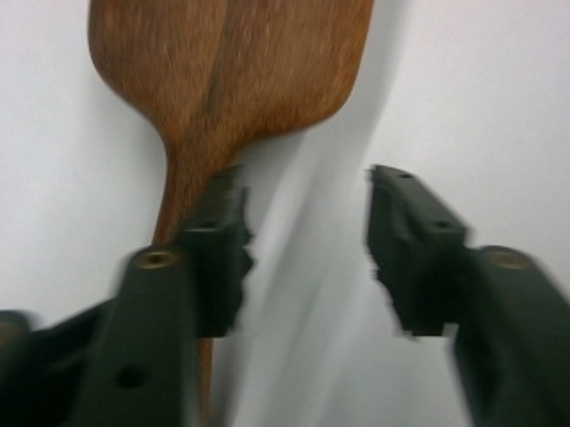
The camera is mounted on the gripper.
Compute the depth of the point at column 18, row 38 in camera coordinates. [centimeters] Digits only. 14.6
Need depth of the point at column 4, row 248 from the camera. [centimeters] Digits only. 13.8
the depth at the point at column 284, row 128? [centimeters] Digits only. 11.3
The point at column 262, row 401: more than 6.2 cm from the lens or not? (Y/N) Y
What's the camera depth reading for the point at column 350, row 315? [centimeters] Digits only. 13.7
